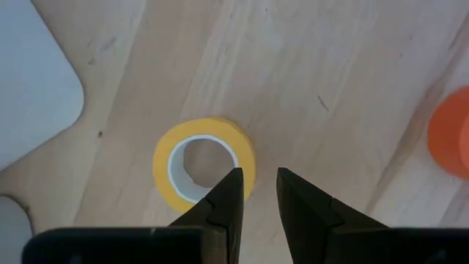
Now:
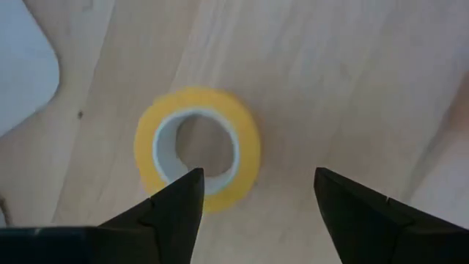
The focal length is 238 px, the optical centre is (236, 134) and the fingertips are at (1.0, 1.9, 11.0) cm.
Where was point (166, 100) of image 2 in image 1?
[180, 128]
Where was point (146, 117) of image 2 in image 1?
[163, 142]
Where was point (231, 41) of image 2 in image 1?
[232, 76]
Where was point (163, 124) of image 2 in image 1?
[177, 147]
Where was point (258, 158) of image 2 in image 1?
[254, 174]
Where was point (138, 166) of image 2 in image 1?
[155, 181]
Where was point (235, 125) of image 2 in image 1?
[236, 148]
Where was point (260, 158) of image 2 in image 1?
[255, 174]
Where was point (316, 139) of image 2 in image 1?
[301, 156]
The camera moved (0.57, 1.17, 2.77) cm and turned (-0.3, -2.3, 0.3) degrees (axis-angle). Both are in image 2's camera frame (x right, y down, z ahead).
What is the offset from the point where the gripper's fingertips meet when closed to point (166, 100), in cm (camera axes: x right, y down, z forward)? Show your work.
In image 1: (180, 128)
Lens distortion: small
Corrected for the turn = (180, 128) rotated by (0.3, 2.3, -0.3) degrees = (190, 127)
Parallax in y = 127 - 100 = 27 px
Pixels from centre = 127 - 134 = -7 px
Depth = (focal length * move down - pixels from centre * move ahead) / parallax = (238 * 1.17 - (-7) * 2.77) / 27 = (278.46 - (-19.39)) / 27 = 297.85 / 27 = 11.0 cm
Right of the camera = (x - centre x) * depth / focal length = (166 - 236) * 11.0 / 238 = -3.2 cm
Down from the camera = (y - centre y) * depth / focal length = (100 - 134) * 11.0 / 238 = -1.6 cm
Offset = (right, down, depth) - fingertips = (-3.2, -1.6, 11.0) - (1.0, 1.9, 11.0) = (-4.2, -3.5, 0.0) cm
Between the fingers? no
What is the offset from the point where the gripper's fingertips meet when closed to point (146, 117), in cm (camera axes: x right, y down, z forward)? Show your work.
In image 1: (163, 142)
Lens distortion: small
Corrected for the turn = (163, 142) rotated by (0.3, 2.3, -0.3) degrees = (173, 141)
Parallax in x = 173 - 146 = 27 px
Pixels from centre = 173 - 236 = -63 px
Depth = (focal length * move right - pixels from centre * move ahead) / parallax = (238 * 0.57 - (-63) * 2.77) / 27 = (135.66 - (-174.51)) / 27 = 310.17 / 27 = 11.5 cm
Right of the camera = (x - centre x) * depth / focal length = (146 - 236) * 11.5 / 238 = -4.3 cm
Down from the camera = (y - centre y) * depth / focal length = (117 - 134) * 11.5 / 238 = -0.8 cm
Offset = (right, down, depth) - fingertips = (-4.3, -0.8, 11.5) - (1.0, 1.9, 11.0) = (-5.3, -2.7, 0.5) cm
Between the fingers? no
